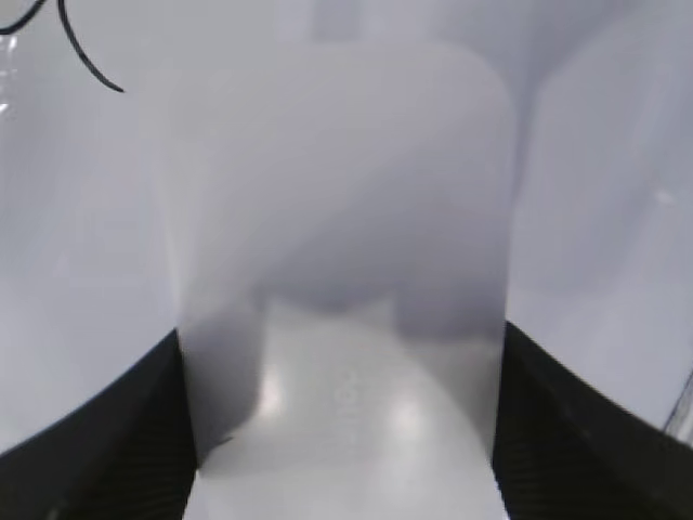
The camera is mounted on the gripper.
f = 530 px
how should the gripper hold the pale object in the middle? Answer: gently, with even pressure from both sides
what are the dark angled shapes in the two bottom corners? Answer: They look like the gripper's own fingers.
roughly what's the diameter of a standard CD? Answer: about 12 cm
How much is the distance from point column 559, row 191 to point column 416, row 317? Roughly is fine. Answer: approx. 12 cm
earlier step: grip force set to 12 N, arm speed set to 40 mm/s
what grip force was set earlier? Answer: The grip force was set to 12 N.
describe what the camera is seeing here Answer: A blurry, pale grey-white blocky object fills the middle between two dark gripper fingers, over a whitish surface with thin dark curved lines at the top left.
